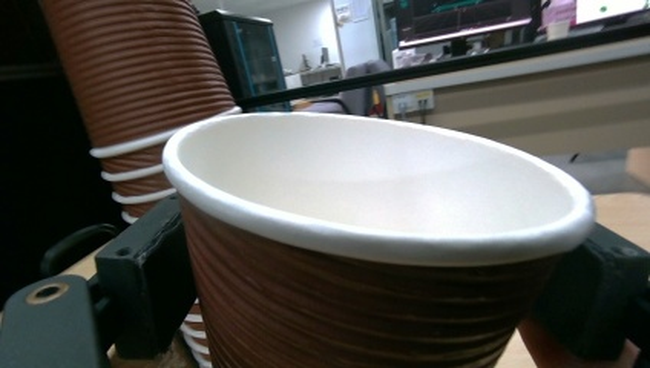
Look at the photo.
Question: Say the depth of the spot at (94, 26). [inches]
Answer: 6.1

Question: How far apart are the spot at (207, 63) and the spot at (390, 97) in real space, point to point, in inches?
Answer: 53.2

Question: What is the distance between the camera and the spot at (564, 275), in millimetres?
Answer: 72

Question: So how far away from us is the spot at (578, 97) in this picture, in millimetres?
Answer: 1271

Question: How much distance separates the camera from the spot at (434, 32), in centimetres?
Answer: 162.1

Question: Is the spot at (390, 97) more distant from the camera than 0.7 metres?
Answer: yes

